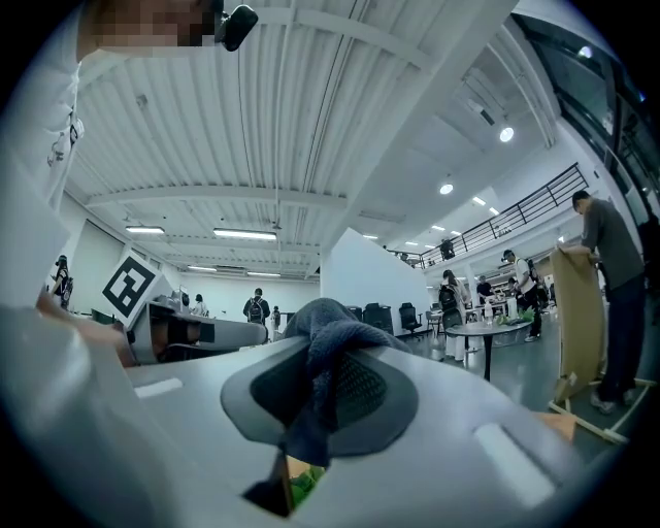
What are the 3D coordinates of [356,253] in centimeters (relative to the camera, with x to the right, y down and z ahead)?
(86.2, -19.5, 437.7)

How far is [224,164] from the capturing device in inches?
61.64

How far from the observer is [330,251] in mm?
3749

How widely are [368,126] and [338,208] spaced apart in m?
1.211

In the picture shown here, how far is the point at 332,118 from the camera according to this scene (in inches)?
46.17

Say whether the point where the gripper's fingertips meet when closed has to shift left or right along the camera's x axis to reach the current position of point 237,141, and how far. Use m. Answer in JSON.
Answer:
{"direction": "left", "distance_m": 0.952}

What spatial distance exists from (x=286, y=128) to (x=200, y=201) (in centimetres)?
198.5

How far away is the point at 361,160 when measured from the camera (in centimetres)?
163.9

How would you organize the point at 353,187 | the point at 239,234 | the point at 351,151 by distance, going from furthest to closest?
the point at 239,234
the point at 353,187
the point at 351,151

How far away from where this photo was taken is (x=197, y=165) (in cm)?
148.1

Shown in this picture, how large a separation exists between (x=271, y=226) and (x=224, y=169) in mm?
1494

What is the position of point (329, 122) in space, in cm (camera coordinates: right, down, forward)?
(3.4, -133.3, 121.4)

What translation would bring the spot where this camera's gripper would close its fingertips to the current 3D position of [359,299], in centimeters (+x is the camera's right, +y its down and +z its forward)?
(87.2, 97.6, 381.2)

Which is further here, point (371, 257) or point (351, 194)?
point (371, 257)

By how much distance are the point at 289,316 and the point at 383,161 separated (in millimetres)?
3037

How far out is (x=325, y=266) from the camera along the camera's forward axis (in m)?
3.794

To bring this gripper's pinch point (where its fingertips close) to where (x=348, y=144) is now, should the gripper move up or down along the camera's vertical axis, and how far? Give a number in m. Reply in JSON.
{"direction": "up", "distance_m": 1.306}

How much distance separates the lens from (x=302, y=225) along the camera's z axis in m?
3.061

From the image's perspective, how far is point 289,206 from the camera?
248.0 cm

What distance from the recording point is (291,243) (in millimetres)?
3901

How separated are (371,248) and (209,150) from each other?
4519mm

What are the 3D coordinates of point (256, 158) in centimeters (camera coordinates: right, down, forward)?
(-82.1, -120.0, 155.5)

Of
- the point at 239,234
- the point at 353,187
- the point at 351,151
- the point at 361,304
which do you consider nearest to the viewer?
the point at 351,151

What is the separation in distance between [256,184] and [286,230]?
1.381m

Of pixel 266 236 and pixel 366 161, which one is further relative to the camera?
pixel 266 236

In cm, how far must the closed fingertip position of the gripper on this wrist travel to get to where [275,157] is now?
198.9

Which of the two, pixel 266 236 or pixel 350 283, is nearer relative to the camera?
pixel 266 236
